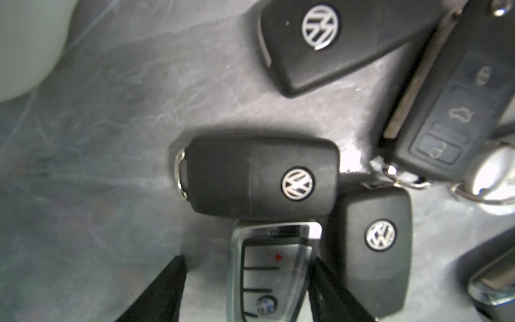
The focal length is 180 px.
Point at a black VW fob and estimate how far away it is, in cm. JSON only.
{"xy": [261, 178], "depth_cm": 7.1}
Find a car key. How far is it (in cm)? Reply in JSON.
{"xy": [268, 273], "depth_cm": 7.7}
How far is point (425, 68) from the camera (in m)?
0.067
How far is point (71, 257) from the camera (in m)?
0.094
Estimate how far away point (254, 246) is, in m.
0.075
